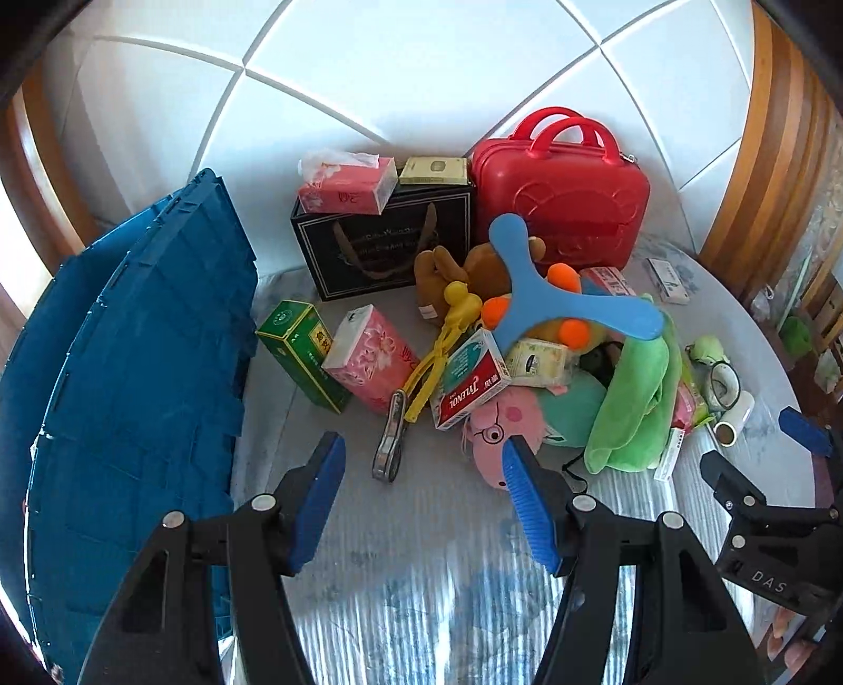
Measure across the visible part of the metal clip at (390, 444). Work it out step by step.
True span ≈ 11.3 cm
Endpoints: (382, 481), (402, 390)
Apparent span = √((402 − 382)² + (481 − 390)²) = 93 px
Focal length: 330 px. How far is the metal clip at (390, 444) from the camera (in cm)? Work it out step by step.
Depth = focal length × true span / apparent span = 330 × 11.3 / 93 = 40.1 cm
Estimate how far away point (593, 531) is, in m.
0.06
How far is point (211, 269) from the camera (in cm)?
33.6
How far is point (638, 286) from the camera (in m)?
0.53
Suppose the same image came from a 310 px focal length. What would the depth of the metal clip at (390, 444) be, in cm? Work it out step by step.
Depth = focal length × true span / apparent span = 310 × 11.3 / 93 = 37.7 cm
